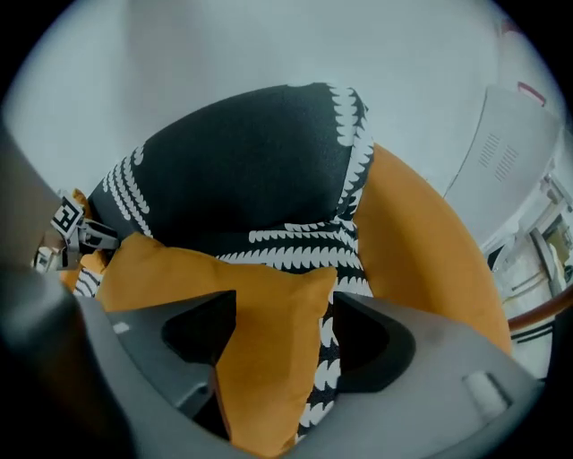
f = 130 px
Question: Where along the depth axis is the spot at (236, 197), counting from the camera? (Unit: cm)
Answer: The camera is 25.6cm from the spot at (236, 197).

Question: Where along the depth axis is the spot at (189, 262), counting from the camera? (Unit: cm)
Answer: The camera is 19.4cm from the spot at (189, 262).

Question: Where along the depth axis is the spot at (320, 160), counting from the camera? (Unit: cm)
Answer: The camera is 21.7cm from the spot at (320, 160).

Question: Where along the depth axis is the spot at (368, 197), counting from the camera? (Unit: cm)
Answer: The camera is 20.9cm from the spot at (368, 197).

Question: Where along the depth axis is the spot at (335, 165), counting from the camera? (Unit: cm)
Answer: The camera is 22.0cm from the spot at (335, 165).

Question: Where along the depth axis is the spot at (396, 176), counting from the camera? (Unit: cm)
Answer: The camera is 16.9cm from the spot at (396, 176).

